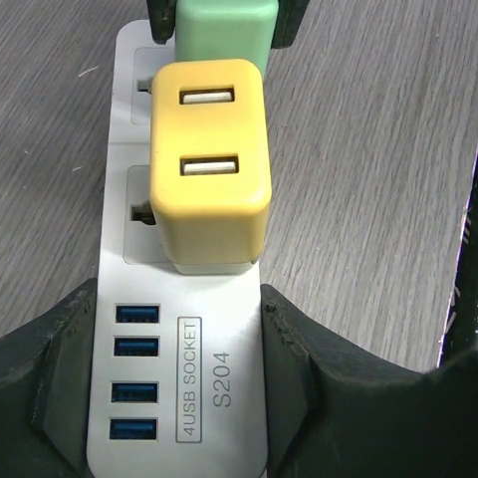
Input: How far away along the pointing direction is the green plug at (223, 27) from the gripper fingertips? (Unit: cm) Format: JSON
Output: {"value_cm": 2.6}
Input: Find the left/right offset of the green plug at (223, 27) relative to the tips of the gripper. (Unit: cm) Format: JSON Use signs: + is right.
Output: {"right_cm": 1.2}
Input: Estimate the left/right move needed to align the gripper with the yellow USB plug at (209, 156). (Unit: cm) Format: JSON Use signs: + is right.
Output: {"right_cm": 0.8}
Input: How far must I translate sideways so my jaws align with the white power strip? (Unit: cm) Format: JSON Positive means right.
Output: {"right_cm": 0.4}
